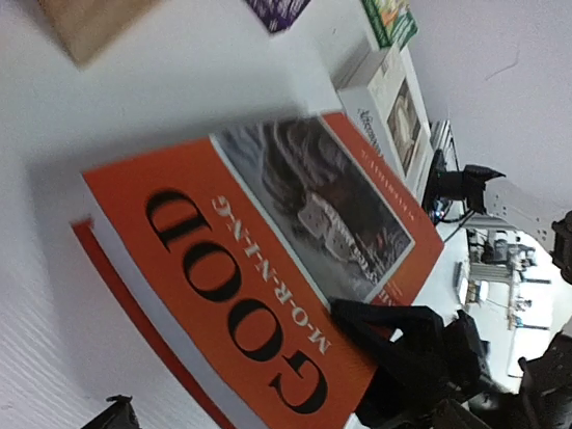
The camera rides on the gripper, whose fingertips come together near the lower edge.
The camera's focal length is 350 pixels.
Q1. Side offset from my fingertips to the orange book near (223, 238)? Report lengths in centimetres.
A1. Left by 3.5 cm.

Q2. Given the wrist camera frame, should the end effector be moved up or down to point directly at the orange book?
A2. Up.

